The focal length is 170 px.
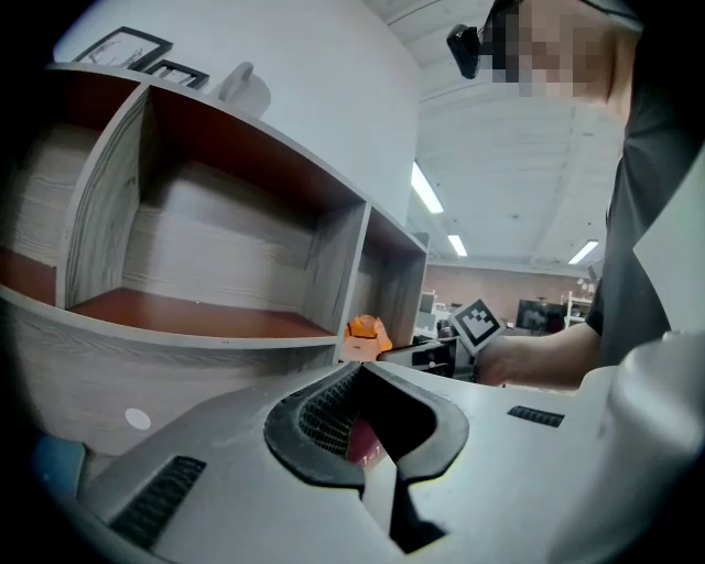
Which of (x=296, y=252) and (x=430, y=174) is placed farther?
(x=430, y=174)

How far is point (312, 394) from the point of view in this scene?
66 mm

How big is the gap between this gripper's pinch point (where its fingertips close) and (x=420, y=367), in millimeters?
167

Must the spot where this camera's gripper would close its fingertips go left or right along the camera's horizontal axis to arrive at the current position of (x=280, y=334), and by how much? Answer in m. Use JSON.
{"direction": "left", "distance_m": 0.096}

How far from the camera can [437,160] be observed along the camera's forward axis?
169.5 cm

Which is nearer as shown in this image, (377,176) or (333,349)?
(333,349)

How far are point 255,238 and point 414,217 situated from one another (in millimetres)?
3580

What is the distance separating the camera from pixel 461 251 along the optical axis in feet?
11.960

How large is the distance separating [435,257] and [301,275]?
555.7cm

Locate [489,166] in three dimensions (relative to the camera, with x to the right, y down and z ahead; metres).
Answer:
(1.645, -1.412, 1.465)

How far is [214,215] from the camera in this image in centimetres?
19.5

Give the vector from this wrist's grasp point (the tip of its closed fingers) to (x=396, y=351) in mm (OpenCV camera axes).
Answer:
(55, 57, 135)

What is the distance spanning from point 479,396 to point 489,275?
17.175ft

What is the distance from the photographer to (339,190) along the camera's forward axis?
21.7cm

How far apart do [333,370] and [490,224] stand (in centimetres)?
382.2

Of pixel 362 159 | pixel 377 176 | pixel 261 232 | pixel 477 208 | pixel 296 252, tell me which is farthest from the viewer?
pixel 477 208

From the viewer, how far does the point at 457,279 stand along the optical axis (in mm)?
4524

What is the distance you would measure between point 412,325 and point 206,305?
16.94 inches

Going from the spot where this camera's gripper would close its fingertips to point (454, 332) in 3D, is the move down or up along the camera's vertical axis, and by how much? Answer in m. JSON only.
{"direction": "down", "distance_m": 0.024}

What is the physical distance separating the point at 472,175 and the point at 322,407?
2723 millimetres

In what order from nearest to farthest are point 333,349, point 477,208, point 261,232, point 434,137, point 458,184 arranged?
1. point 333,349
2. point 261,232
3. point 434,137
4. point 458,184
5. point 477,208

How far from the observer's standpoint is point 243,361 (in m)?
0.245

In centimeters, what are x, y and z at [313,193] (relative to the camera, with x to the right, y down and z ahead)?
(-6.5, -13.7, 23.6)

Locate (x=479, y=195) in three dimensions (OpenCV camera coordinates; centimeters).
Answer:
(190.3, -132.3, 203.5)

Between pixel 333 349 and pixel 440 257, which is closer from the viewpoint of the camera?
pixel 333 349

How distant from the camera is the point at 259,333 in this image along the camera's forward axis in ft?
0.540

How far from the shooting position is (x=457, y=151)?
1455 millimetres
